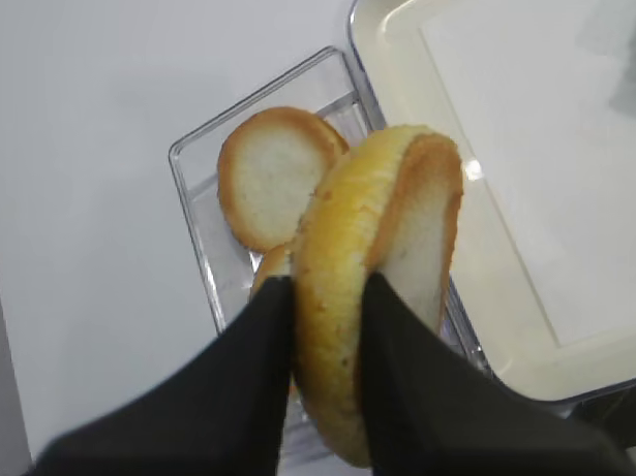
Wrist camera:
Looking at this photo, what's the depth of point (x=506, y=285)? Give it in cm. 28.4
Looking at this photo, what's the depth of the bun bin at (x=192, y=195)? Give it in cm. 38.7
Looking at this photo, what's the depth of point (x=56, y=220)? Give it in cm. 45.3
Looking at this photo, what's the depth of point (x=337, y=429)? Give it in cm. 11.5
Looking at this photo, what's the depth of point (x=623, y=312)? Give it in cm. 25.8
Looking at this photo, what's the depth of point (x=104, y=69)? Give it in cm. 44.0
